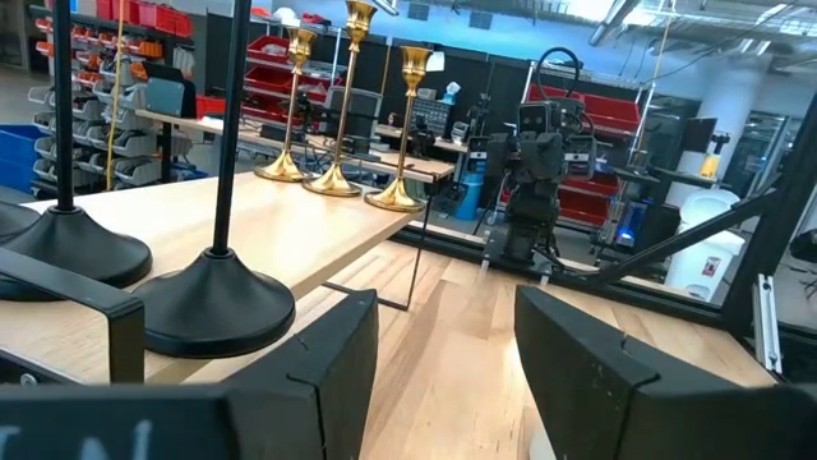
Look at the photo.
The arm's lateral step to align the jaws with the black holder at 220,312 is 3 in left.
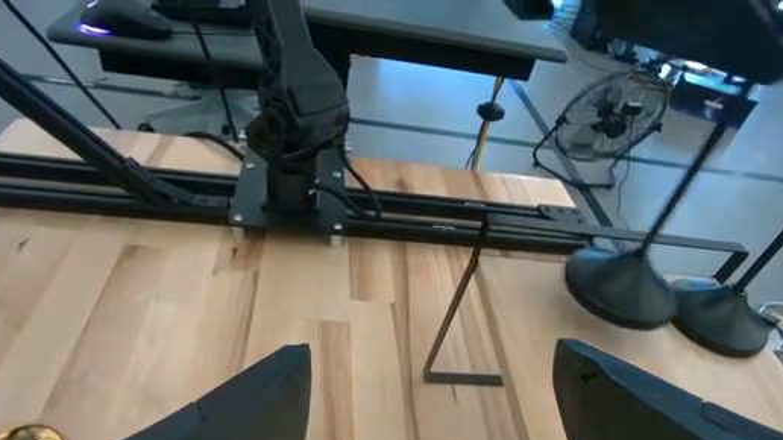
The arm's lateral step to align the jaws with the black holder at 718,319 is 8 in right.
